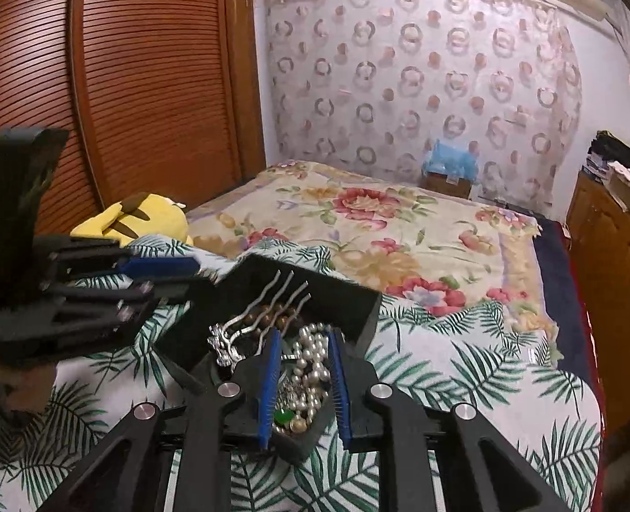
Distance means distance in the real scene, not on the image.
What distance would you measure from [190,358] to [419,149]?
6.388 feet

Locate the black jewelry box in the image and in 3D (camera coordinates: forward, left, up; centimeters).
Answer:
(342, 303), at (22.3, -2.3, -3.9)

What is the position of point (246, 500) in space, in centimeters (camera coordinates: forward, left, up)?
(12.5, 4.3, -15.9)

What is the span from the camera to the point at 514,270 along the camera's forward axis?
2.389 feet

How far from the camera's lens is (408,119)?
1667 millimetres

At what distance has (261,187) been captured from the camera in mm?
1162

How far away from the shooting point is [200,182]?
1.110m

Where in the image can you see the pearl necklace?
[315, 362]

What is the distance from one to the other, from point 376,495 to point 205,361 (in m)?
0.175

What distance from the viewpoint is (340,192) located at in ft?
3.886

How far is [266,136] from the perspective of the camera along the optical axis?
217.3 cm

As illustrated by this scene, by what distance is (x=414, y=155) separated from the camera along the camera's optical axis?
5.865ft

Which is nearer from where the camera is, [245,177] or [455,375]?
[455,375]

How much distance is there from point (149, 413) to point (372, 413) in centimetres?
6.4

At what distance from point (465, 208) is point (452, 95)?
97.1 cm

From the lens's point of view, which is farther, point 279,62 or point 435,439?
point 279,62

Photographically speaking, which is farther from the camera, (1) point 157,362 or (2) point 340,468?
(1) point 157,362

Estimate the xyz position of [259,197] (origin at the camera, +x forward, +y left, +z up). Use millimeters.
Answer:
(1098, 224, 241)

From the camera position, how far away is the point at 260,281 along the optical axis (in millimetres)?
254
